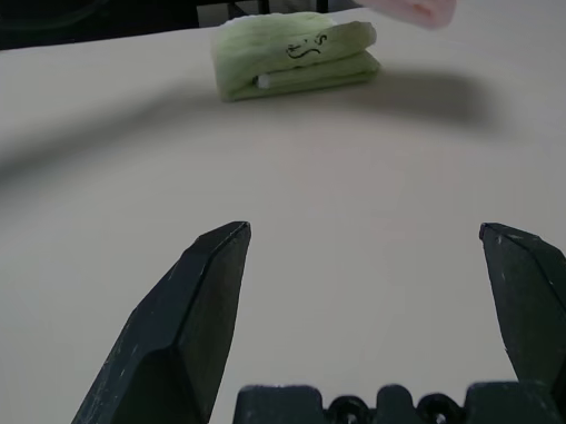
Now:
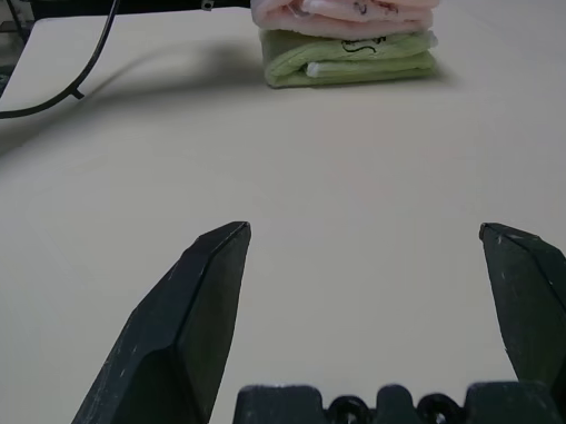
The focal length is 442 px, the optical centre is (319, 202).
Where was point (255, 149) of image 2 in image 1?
[211, 158]
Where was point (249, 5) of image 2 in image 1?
[197, 25]
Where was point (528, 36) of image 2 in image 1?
[467, 36]
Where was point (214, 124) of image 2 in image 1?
[170, 139]
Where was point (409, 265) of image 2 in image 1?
[361, 247]
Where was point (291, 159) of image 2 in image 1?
[247, 164]
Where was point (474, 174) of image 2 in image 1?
[420, 162]
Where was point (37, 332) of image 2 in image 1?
[3, 343]
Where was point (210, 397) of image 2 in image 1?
on the gripper
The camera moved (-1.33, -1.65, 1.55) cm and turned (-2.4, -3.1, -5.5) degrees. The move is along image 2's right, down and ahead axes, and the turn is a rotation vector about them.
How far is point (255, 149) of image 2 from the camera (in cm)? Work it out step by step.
In image 1: (211, 158)
Lens distortion: small
With the camera's turn undone = (211, 158) rotated by (2.4, 3.1, 5.5) degrees = (241, 131)
Disparity in y = 131 − 149 = -18 px
Pixels from centre = 131 − 202 = -71 px
Depth = (focal length × move down − pixels from centre × move ahead) / disparity = (442 × (-1.65) − (-71) × 1.55) / (-18) = (-729.3 − (-110.05)) / (-18) = -619.25 / (-18) = 34.4 cm
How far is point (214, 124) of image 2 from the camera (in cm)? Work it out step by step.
In image 1: (170, 139)
Lens distortion: small
With the camera's turn undone = (170, 139) rotated by (2.4, 3.1, 5.5) degrees = (203, 108)
Disparity in y = 108 − 124 = -16 px
Pixels from centre = 108 − 202 = -94 px
Depth = (focal length × move down − pixels from centre × move ahead) / disparity = (442 × (-1.65) − (-94) × 1.55) / (-16) = (-729.3 − (-145.7)) / (-16) = -583.6 / (-16) = 36.5 cm
